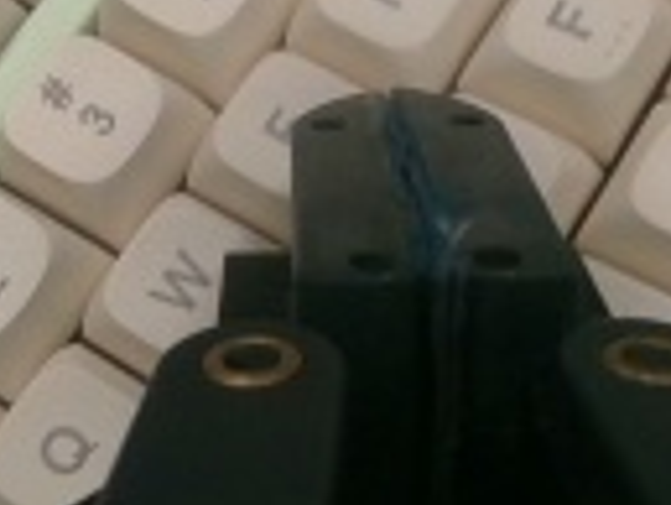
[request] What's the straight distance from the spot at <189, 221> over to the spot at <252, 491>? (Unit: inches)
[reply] 1.9 in.
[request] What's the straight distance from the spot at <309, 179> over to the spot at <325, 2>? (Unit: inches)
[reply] 1.2 in.
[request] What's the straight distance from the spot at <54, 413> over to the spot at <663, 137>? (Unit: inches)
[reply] 2.5 in.
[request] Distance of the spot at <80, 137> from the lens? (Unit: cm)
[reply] 11.3 cm.
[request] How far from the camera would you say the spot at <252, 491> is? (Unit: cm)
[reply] 6.5 cm.
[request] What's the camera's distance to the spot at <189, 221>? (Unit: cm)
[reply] 11.0 cm.
